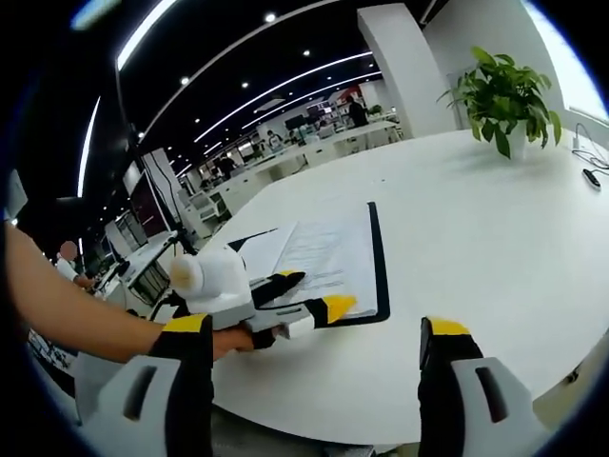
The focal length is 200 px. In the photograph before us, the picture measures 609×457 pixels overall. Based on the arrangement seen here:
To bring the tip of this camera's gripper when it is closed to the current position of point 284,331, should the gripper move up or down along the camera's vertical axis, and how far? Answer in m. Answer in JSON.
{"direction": "down", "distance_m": 0.041}

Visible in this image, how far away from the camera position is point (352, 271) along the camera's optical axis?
0.281 meters

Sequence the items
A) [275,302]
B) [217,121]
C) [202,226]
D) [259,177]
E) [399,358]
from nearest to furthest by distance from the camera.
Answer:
[399,358], [275,302], [259,177], [202,226], [217,121]

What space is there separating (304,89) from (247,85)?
2.265 m

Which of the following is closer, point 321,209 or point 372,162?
point 321,209

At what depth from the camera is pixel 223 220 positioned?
10.773ft

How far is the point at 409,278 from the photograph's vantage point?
24.1 centimetres

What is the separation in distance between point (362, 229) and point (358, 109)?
14.960 feet

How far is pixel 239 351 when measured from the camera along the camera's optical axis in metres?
0.240

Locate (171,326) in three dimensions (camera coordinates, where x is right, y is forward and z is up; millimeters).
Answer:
(-100, 106, -66)

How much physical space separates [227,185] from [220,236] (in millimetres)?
2488

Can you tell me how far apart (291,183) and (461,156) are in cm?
79.9

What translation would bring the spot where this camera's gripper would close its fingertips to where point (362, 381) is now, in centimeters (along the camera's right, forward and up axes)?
(4.5, 2.9, -8.3)

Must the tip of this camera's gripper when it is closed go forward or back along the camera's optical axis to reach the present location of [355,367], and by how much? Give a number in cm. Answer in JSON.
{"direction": "forward", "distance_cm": 4.5}

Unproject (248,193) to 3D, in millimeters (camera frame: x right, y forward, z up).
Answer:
(-900, 2714, 568)

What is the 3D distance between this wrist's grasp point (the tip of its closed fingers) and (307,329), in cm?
8.1

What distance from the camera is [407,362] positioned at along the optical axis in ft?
0.497

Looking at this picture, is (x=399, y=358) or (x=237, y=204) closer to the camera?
(x=399, y=358)

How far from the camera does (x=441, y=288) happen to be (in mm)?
204

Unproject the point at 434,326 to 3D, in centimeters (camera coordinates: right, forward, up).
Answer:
(9.0, 11.8, -6.8)

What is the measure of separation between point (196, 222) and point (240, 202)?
116.3 cm

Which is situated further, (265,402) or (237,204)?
(237,204)

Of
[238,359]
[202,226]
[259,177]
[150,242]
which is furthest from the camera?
[202,226]

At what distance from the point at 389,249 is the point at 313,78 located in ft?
22.234

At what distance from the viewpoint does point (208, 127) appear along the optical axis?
460.2 cm

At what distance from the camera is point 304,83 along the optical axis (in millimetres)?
5060

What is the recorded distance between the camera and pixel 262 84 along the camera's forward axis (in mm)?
3896
